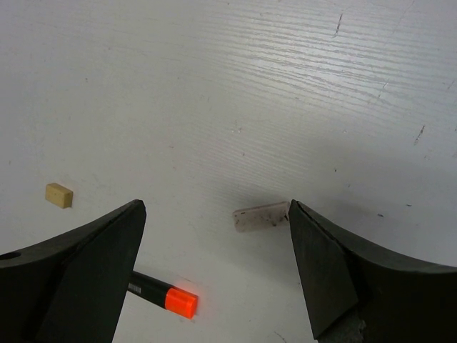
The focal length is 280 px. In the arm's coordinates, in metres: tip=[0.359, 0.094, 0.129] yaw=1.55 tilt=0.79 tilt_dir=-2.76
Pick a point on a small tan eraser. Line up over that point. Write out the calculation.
Small tan eraser: at (59, 196)
Going straight down, the gripper lands at: (268, 173)
Error right in the picture ≈ -0.260 m
Error up in the picture ≈ -0.045 m
Picture right, in the arm's axes = (cos(yaw), sin(yaw)) = (cos(1.55), sin(1.55)) = (0.021, 1.000)
Picture up, in the arm's axes = (-sin(yaw), cos(yaw)) = (-1.000, 0.021)
Move = error right * picture right + error up * picture up = -0.260 * (0.021, 1.000) + (-0.045) * (-1.000, 0.021) = (0.040, -0.261) m
Goal = tip + move = (0.359, 0.094) + (0.040, -0.261) = (0.399, -0.167) m
Distance to move = sqrt(0.040^2 + (-0.261)^2) = 0.264 m
Already lined up (within 0.02 m)? 0.264 >= 0.02, so no
